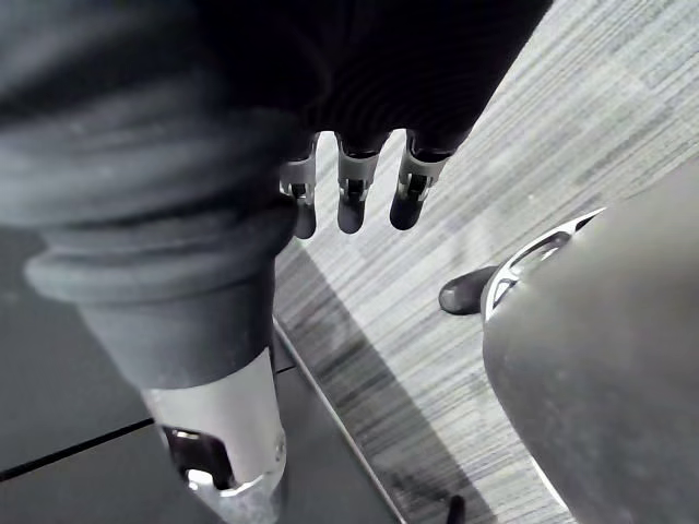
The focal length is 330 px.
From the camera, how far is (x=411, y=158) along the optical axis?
0.136 meters

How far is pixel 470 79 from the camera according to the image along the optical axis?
72mm

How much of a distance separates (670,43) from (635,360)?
1.887ft

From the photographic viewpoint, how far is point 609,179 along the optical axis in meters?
0.465

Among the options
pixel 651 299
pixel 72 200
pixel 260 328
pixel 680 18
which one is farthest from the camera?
pixel 680 18

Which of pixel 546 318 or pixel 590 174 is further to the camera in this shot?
pixel 590 174

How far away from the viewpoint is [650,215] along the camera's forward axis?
0.146 m

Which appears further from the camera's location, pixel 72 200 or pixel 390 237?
pixel 390 237

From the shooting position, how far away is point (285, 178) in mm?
138

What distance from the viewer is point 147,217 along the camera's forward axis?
4.7 centimetres

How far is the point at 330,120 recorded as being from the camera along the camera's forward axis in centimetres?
7.8

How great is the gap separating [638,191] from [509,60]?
53.9 centimetres

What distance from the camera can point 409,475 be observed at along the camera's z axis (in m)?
0.604

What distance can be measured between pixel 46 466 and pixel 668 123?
2.426ft

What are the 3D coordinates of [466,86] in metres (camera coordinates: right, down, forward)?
(0.029, -0.043, 0.075)

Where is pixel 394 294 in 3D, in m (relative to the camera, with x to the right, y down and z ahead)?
(0.100, 0.034, 0.614)

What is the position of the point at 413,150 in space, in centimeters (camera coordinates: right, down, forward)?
(2.8, -4.8, 12.5)

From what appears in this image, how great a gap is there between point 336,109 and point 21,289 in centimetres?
30.3

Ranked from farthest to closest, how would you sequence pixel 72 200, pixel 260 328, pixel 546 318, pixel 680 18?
pixel 680 18 → pixel 546 318 → pixel 260 328 → pixel 72 200

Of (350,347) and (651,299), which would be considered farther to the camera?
(350,347)

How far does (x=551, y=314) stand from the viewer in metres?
0.165

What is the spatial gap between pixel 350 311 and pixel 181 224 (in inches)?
24.19

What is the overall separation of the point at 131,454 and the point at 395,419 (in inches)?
18.89
